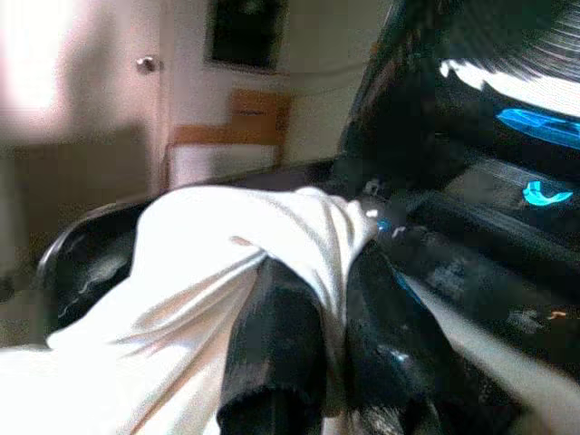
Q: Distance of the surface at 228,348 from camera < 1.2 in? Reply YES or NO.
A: NO
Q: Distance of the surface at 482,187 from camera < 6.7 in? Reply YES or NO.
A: NO
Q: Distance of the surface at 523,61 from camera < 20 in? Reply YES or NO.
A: YES
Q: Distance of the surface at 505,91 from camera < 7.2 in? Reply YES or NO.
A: NO
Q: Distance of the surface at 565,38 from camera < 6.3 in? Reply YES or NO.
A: NO
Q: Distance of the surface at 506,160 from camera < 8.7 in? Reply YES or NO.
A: NO
